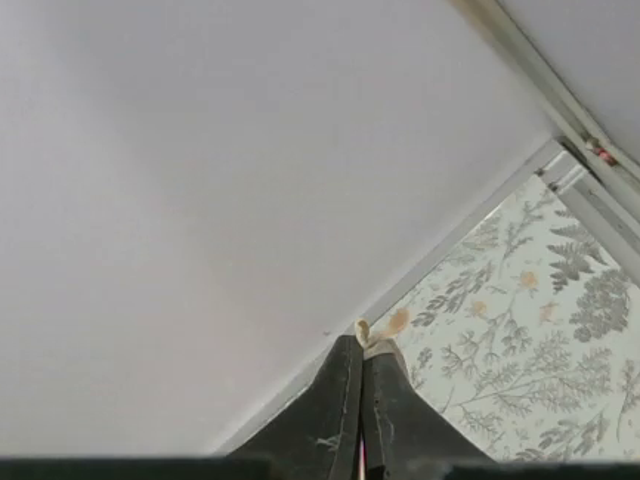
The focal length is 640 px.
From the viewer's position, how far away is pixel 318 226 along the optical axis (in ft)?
2.233

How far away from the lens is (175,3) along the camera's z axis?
54.1cm

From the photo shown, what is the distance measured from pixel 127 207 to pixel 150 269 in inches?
2.93

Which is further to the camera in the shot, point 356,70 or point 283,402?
point 283,402

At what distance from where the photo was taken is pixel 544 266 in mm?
580

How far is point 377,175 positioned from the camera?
661 mm

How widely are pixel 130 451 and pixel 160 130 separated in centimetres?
43.0

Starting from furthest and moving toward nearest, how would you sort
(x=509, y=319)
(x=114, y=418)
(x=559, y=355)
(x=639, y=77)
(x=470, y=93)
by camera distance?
(x=114, y=418), (x=470, y=93), (x=509, y=319), (x=559, y=355), (x=639, y=77)

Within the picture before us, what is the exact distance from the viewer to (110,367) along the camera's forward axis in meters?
0.728

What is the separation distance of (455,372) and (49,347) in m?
0.429

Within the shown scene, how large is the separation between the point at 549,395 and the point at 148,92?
42.9cm

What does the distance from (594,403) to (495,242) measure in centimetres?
21.1

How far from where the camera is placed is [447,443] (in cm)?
8.2

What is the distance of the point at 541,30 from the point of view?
19.79 inches

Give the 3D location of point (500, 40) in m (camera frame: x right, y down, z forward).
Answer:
(0.170, -0.187, 0.599)

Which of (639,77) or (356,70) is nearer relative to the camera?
(639,77)

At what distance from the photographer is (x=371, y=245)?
70.8cm

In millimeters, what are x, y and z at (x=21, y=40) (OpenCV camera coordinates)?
(-237, -158, 534)

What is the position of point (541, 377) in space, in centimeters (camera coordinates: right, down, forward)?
(18.9, 11.7, 52.5)

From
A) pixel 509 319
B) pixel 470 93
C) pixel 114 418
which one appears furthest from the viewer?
pixel 114 418

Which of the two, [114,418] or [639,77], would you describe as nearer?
[639,77]

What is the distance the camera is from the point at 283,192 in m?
0.651

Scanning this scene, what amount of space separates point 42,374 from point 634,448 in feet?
1.965
